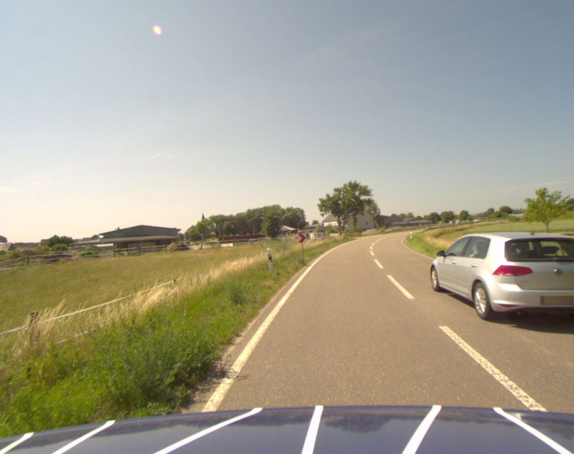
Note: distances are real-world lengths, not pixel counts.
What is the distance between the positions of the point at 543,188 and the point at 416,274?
43.2m

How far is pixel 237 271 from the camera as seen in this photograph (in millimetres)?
13251

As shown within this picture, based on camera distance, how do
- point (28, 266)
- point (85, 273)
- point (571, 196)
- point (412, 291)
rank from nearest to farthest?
point (412, 291)
point (85, 273)
point (571, 196)
point (28, 266)

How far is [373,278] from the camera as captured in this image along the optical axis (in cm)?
1116

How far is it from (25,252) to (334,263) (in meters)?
61.2

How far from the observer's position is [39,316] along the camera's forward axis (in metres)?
14.6

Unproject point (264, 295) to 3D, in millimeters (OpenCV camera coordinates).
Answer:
(-510, 1759, 8968)

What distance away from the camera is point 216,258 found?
39.1m

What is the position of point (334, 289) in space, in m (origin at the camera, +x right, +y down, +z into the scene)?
(1.35, 1.71, 9.34)

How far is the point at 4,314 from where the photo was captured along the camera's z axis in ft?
49.8

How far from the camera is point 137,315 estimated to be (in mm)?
8506

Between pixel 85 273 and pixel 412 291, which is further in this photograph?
pixel 85 273

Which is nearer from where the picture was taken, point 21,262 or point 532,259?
point 532,259

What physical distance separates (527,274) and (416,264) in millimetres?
10779

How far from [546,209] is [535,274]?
49.5 m

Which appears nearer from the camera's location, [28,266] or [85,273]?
[85,273]

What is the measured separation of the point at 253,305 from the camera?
7.62 m

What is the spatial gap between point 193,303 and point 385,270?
23.4ft

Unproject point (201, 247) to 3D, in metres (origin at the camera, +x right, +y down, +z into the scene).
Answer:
(-15.09, 3.83, 64.90)

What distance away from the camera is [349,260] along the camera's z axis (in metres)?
17.3

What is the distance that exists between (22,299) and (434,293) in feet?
71.5

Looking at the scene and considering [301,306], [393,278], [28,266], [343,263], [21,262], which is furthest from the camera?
[21,262]

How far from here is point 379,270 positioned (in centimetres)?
1300
